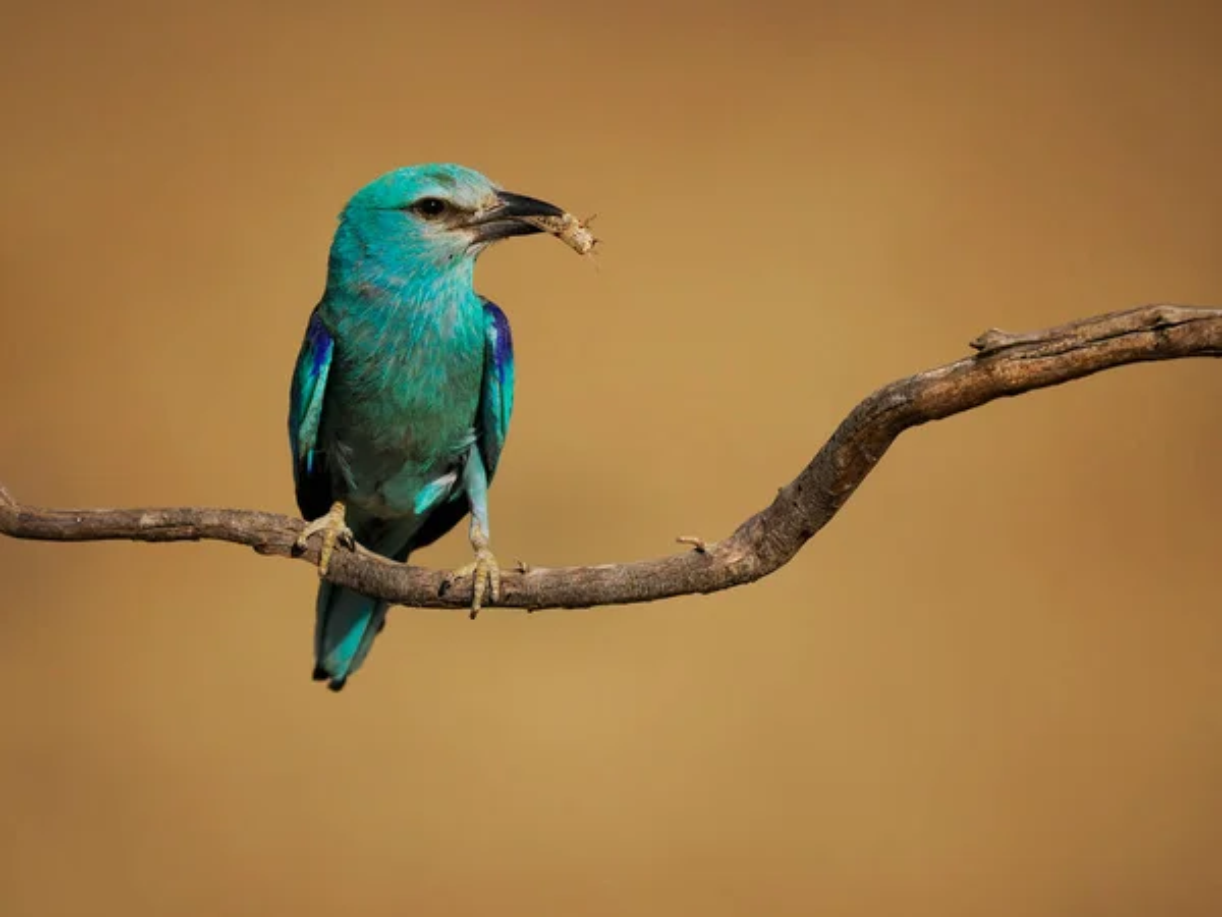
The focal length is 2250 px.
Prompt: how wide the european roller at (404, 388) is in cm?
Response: 11.1 cm

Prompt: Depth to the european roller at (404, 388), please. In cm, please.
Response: 113.9 cm

